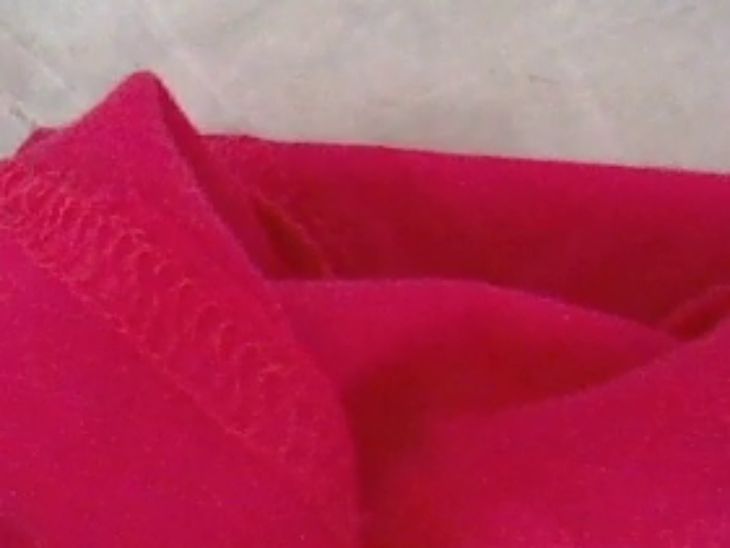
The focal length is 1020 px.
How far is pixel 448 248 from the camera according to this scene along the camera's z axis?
0.416 ft

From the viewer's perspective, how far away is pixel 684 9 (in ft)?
0.425

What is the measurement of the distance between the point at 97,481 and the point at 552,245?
0.222 feet

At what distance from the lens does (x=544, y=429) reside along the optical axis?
96 mm

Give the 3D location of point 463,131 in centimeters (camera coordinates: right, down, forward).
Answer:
(1.2, -1.8, 13.2)

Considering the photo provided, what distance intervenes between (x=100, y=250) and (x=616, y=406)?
0.161ft

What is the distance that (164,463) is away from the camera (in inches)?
3.09

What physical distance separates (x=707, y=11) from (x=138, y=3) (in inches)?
2.78

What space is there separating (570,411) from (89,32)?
0.258 ft

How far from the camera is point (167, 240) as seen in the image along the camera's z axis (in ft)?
0.285

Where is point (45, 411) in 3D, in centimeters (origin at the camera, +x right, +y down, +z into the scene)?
(-2.6, 1.1, 8.1)

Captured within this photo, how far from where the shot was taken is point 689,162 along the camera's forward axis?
0.429ft

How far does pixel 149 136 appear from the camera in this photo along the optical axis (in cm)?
9.6

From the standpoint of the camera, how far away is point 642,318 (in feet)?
0.408

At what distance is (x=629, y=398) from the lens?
95 millimetres

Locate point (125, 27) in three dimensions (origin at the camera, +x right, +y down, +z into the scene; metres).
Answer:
(-0.030, -0.031, 0.132)

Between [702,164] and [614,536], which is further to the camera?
[702,164]

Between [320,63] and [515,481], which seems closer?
[515,481]

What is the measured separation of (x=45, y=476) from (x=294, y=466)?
2.0cm

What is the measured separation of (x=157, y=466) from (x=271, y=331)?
0.015 meters

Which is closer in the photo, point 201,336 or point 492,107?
point 201,336
